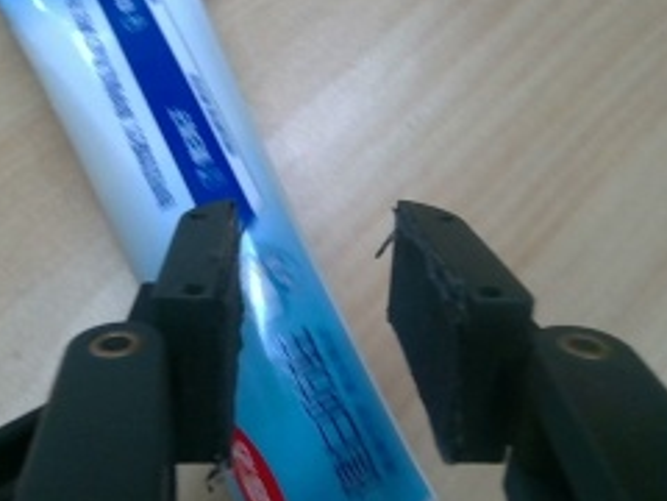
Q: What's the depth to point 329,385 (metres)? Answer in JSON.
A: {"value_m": 0.124}
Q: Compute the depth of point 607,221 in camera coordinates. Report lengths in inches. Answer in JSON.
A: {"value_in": 6.9}
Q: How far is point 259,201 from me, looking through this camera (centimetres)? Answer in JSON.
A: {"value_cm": 13.0}
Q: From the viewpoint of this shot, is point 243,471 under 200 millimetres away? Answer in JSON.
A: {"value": true}
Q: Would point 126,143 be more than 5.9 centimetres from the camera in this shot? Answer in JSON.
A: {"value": true}
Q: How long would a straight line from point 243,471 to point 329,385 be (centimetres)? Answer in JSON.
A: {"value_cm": 2.5}
